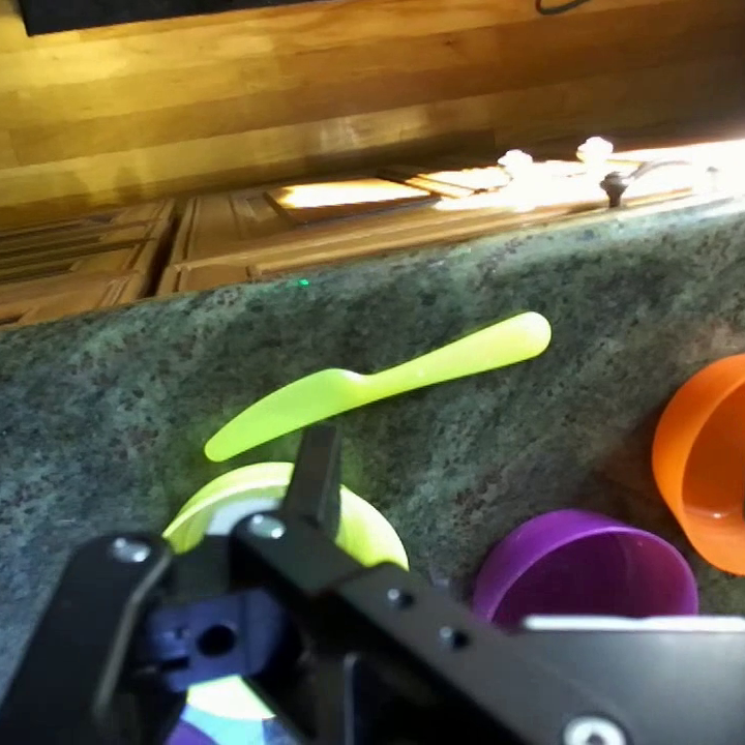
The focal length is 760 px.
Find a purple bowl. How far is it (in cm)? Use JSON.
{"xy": [575, 565], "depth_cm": 42.2}
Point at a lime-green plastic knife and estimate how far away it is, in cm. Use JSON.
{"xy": [332, 391], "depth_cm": 35.6}
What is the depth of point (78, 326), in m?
0.33
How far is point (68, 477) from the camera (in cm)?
34.3
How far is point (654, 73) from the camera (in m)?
1.31
